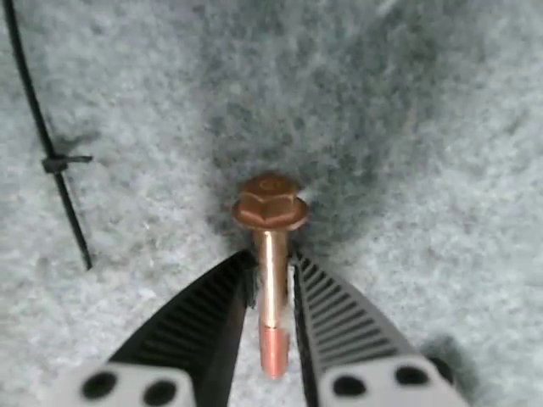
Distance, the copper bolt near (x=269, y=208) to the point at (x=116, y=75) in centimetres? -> 6.1 centimeters
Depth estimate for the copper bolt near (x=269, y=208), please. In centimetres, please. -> 11.0 centimeters
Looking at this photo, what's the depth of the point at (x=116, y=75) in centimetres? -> 11.6 centimeters
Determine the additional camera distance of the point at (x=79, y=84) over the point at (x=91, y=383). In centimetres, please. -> 4.3 centimeters
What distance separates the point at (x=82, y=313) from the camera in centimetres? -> 14.9 centimeters
